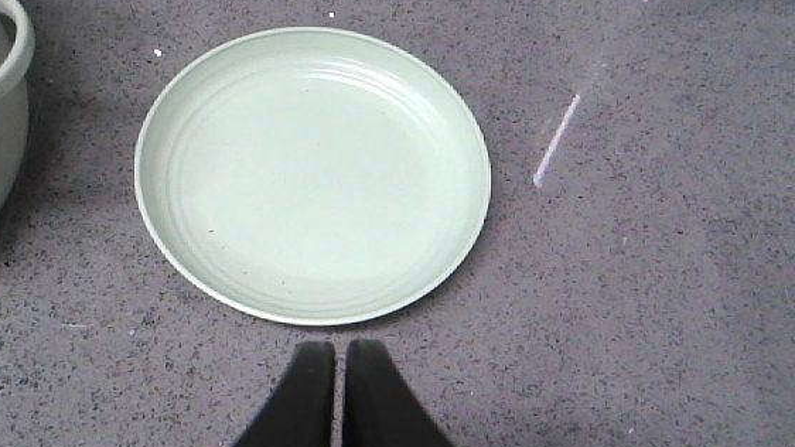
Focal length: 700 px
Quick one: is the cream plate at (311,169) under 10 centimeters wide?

No.

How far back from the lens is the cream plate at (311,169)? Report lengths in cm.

About 41.3 centimeters.

